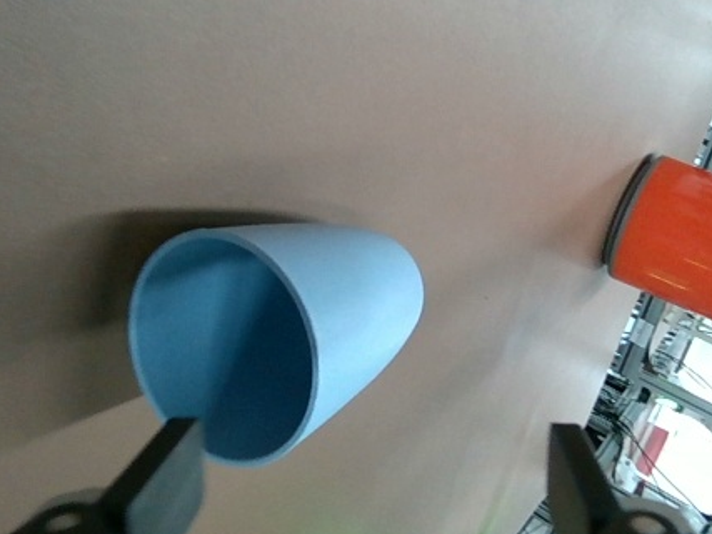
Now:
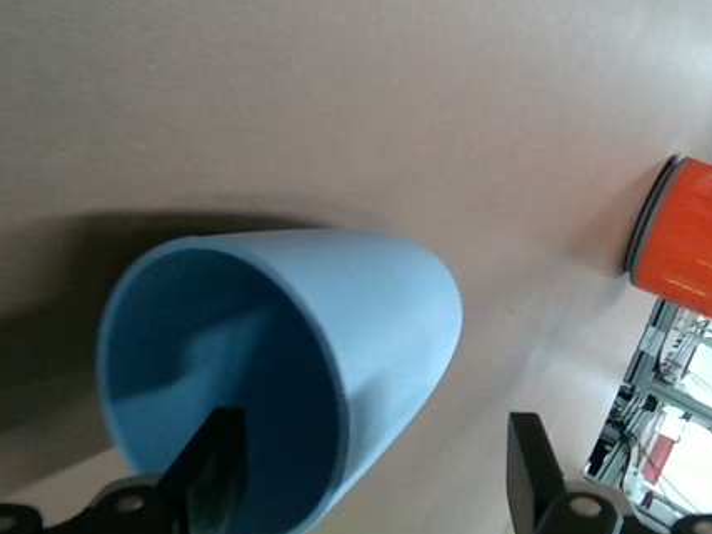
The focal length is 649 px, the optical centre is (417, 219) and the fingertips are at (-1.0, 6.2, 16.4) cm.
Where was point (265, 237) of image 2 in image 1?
[262, 227]
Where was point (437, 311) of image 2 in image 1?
[400, 296]
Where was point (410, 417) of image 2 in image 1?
[369, 386]
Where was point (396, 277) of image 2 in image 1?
[365, 267]
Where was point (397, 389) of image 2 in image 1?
[359, 362]
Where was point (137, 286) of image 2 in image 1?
[159, 269]
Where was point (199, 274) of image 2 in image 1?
[208, 257]
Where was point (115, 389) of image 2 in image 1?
[144, 353]
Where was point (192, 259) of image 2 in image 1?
[203, 247]
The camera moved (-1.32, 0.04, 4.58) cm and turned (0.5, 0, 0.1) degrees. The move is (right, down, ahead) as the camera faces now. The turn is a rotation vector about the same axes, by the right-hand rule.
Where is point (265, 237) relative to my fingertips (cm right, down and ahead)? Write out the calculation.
Same point in image 1: (262, 227)
Lens distortion: small
Without the rotation = (262, 227) rotated by (-0.5, 0, -0.1) degrees = (262, 233)
Shift in y = 233 - 237 = -4 px, too small to triangulate
Depth ≈ 16.8 cm
Right of the camera = (x - centre x) * depth / focal length = (265 - 417) * 16.8 / 649 = -3.9 cm
Down from the camera = (y - centre y) * depth / focal length = (237 - 219) * 16.8 / 649 = 0.5 cm
Offset = (right, down, depth) - fingertips = (-3.9, 0.5, 16.8) - (-1.0, 6.2, 16.4) = (-2.9, -5.7, 0.4) cm
If I closed now, would that point be between the fingertips? no
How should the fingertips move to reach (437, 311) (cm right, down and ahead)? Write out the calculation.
Same point in image 1: (400, 296)
Lens distortion: small
Without the rotation = (400, 296) rotated by (-0.5, 0, -0.1) degrees = (400, 302)
Shift in x = 400 - 437 = -37 px
Pixels from centre = 400 - 417 = -17 px
Depth = (focal length * move right - pixels from centre * move ahead) / shift = (649 * (-1.32) - (-17) * 4.58) / (-37) = (-856.68 - (-77.86)) / (-37) = -778.82 / (-37) = 21.0 cm
Right of the camera = (x - centre x) * depth / focal length = (437 - 417) * 21.0 / 649 = 0.6 cm
Down from the camera = (y - centre y) * depth / focal length = (311 - 219) * 21.0 / 649 = 3.0 cm
Offset = (right, down, depth) - fingertips = (0.6, 3.0, 21.0) - (-1.0, 6.2, 16.4) = (1.6, -3.2, 4.6) cm
If I closed now, would that point be between the fingertips? no
